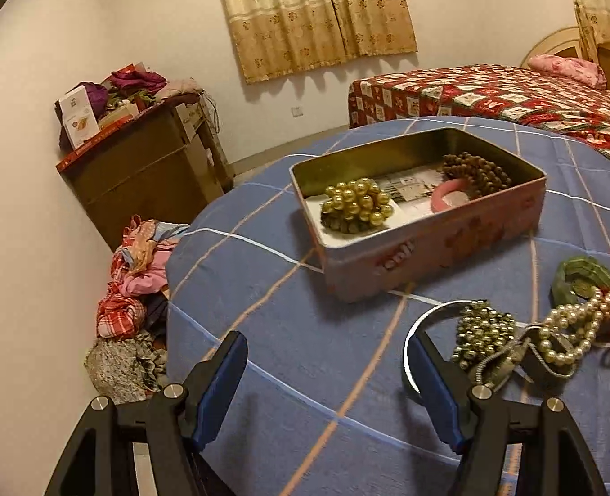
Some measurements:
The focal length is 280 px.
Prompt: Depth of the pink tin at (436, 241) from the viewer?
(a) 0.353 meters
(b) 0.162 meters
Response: b

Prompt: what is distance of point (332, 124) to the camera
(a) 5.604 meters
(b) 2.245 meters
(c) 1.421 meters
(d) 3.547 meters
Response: b

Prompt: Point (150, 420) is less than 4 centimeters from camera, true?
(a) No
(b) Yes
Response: a

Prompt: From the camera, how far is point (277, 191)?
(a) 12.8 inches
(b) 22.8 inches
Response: a

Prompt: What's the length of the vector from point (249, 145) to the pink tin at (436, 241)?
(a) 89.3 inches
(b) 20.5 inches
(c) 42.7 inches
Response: a

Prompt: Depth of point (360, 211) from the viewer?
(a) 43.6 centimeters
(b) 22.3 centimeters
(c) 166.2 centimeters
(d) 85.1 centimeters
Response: b

